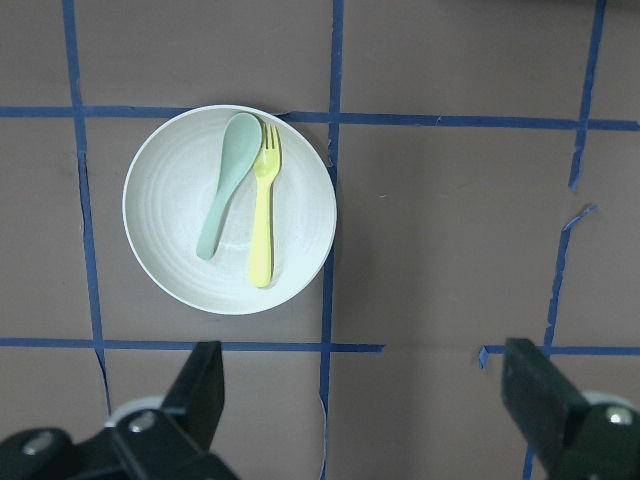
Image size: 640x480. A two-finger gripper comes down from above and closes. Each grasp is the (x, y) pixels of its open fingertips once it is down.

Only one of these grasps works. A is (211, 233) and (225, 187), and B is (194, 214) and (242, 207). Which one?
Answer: B

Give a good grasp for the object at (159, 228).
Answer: [[204, 183], [239, 215]]

